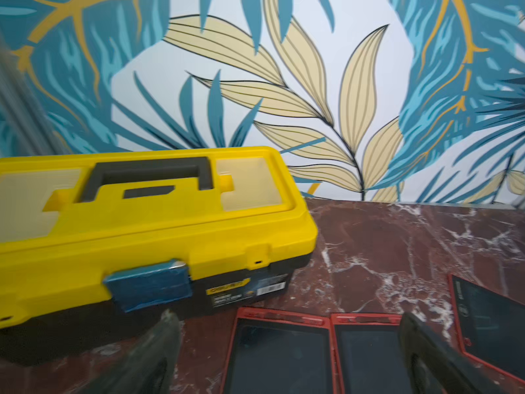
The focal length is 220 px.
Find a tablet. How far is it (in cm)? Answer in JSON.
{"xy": [279, 360], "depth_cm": 29.5}
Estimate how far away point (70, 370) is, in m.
0.259
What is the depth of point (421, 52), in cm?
39.7
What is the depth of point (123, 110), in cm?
38.6
